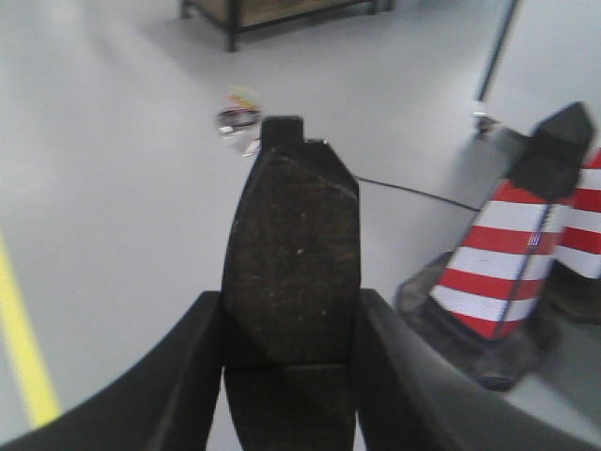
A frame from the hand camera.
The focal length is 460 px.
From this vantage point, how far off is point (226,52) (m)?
2.626 m

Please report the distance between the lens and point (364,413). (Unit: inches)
4.3 in

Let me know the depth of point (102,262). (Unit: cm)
142.7 cm

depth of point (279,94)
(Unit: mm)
2261 mm

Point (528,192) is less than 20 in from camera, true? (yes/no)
no

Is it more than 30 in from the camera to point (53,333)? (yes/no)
yes

